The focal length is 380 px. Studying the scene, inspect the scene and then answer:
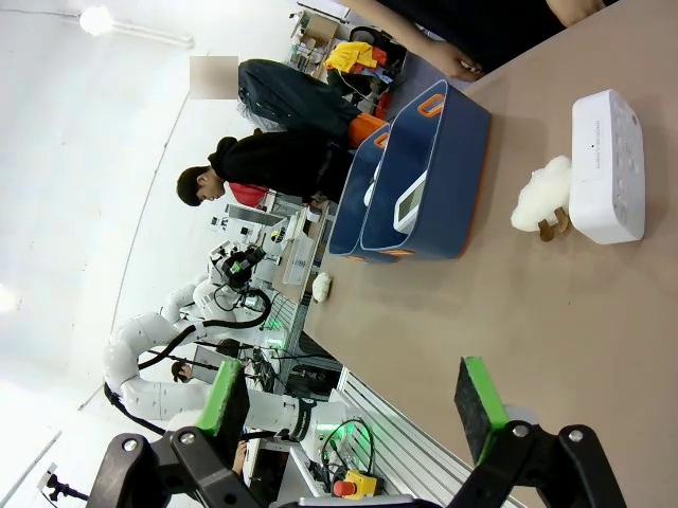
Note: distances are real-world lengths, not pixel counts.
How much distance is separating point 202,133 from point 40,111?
2.392 metres

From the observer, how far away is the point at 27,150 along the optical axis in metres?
3.704

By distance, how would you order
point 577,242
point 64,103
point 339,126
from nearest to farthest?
point 577,242 < point 339,126 < point 64,103

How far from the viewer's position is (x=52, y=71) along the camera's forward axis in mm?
3637

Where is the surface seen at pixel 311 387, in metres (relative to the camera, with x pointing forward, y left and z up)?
(2.710, 0.204, -0.929)

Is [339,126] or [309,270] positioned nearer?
[339,126]

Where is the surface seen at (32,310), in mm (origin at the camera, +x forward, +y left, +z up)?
(4008, 4200, -673)

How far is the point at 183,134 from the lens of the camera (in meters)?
4.591

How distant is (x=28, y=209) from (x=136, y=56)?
97.70 inches

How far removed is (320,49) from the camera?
385.1 centimetres

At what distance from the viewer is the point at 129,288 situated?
462.5cm

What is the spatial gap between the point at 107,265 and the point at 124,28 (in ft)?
10.590

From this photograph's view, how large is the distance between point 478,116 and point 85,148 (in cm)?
515.2

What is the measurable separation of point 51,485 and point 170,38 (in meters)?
5.238

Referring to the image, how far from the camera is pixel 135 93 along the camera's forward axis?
4181 mm

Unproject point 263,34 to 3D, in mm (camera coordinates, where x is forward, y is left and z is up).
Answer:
(4463, 1028, 3054)

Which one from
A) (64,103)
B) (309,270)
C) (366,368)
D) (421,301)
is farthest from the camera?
(64,103)

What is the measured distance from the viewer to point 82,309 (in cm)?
435.6

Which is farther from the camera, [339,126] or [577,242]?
[339,126]

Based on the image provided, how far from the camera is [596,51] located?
0.347 metres

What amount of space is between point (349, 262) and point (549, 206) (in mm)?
697

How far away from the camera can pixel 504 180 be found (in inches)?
19.19

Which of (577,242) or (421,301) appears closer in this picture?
(577,242)
